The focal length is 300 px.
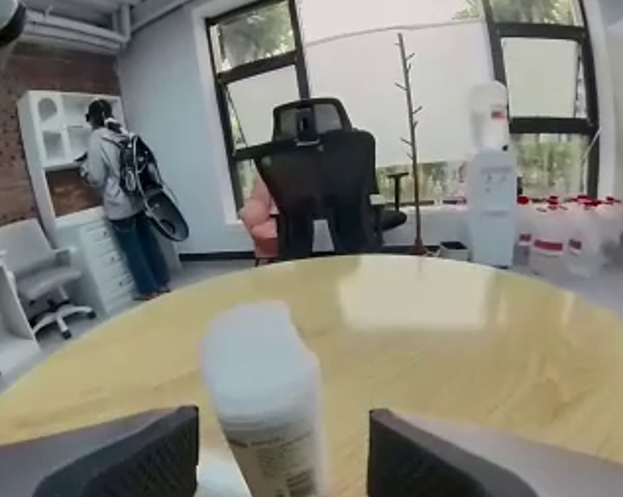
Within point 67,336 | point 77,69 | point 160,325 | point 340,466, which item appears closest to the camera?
point 340,466

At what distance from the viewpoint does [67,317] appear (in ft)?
6.45

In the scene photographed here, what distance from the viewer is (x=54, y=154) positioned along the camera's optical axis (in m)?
1.93

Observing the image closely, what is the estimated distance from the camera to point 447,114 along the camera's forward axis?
245.2 centimetres

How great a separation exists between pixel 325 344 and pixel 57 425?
0.773 ft

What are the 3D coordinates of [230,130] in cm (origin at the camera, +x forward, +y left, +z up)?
(297.0, 83.4, 126.6)

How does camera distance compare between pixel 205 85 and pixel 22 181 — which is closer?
pixel 22 181

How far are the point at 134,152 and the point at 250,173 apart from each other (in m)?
1.33

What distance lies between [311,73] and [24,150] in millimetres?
2692

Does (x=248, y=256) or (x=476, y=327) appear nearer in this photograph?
(x=476, y=327)

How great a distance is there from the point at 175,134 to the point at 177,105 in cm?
31.3

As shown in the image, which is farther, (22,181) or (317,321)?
(22,181)

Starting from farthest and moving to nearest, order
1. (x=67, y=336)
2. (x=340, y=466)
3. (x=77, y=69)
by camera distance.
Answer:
(x=77, y=69) → (x=67, y=336) → (x=340, y=466)

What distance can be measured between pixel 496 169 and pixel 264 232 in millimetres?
1720

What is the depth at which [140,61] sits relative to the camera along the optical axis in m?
2.69

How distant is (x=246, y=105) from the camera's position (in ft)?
9.39

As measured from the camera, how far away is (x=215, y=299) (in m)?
0.35

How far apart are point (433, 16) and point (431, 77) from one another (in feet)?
1.87

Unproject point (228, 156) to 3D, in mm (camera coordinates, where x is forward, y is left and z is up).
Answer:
(3046, 873, 1006)

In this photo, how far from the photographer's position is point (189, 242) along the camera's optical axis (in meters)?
3.22

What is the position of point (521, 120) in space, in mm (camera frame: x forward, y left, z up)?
(2283, -1873, 1134)

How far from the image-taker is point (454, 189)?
2.63 meters

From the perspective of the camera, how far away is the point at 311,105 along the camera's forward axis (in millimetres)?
1105
